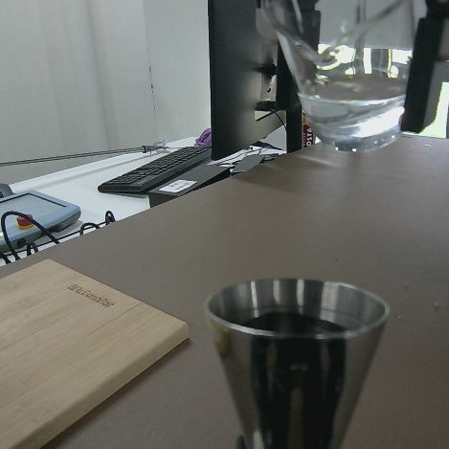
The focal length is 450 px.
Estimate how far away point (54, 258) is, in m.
0.591
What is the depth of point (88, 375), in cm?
36.1
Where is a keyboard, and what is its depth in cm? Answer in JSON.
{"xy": [151, 175], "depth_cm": 118.8}
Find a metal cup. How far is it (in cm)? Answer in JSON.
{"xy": [296, 341], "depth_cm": 9.3}
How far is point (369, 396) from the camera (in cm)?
35.5
